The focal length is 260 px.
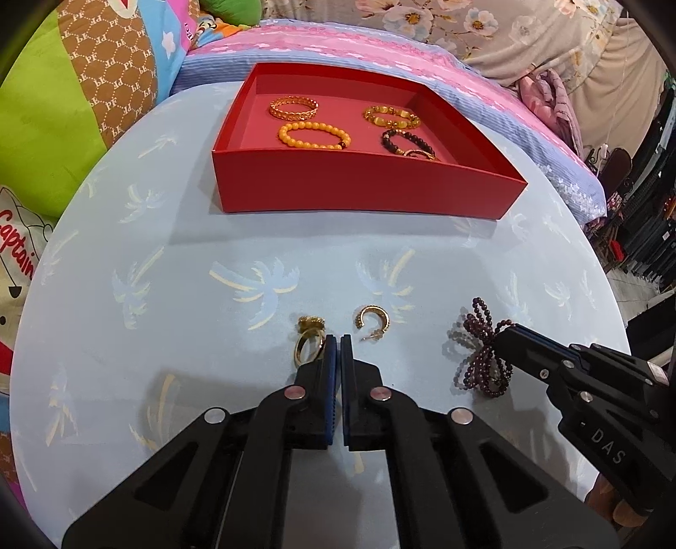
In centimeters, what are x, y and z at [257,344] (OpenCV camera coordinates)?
(-4.0, 3.5, 12.2)

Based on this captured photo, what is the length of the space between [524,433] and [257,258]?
0.208m

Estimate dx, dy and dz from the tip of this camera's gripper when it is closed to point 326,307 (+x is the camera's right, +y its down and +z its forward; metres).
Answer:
(-0.006, -0.017, 0.009)

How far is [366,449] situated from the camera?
0.065 meters

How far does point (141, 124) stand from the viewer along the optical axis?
0.215 metres

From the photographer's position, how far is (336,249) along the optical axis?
16.1 centimetres

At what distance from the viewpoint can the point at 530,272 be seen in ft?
0.616

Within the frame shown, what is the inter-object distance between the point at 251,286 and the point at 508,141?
0.541m

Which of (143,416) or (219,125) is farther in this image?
(219,125)

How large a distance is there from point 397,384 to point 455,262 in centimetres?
9.8

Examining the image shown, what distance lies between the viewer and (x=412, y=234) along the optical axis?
7.07 inches

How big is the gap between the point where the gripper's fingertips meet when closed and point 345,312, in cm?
1.8

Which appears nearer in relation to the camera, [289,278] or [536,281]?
[289,278]

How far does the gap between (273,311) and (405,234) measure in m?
0.105

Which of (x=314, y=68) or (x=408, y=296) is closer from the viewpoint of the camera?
(x=408, y=296)

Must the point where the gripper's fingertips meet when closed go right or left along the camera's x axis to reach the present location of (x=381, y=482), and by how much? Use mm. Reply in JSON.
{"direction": "right", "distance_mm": 21}

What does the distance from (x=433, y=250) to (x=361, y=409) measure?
13.2cm

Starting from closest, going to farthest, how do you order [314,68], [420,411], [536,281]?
[420,411]
[536,281]
[314,68]

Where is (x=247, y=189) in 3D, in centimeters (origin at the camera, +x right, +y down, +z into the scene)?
(-5.5, -5.2, 14.5)

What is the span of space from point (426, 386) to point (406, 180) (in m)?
0.126

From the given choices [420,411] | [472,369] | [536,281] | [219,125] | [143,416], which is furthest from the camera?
[219,125]

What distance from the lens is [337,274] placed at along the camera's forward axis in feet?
0.496

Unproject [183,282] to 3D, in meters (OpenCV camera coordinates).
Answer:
(-0.089, 0.004, 0.130)

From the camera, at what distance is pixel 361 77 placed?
0.914 ft

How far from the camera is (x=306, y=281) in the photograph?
0.145 m

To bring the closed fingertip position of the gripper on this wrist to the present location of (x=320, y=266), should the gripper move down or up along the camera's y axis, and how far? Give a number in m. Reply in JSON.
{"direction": "up", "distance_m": 0.040}

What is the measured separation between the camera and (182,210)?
0.511ft
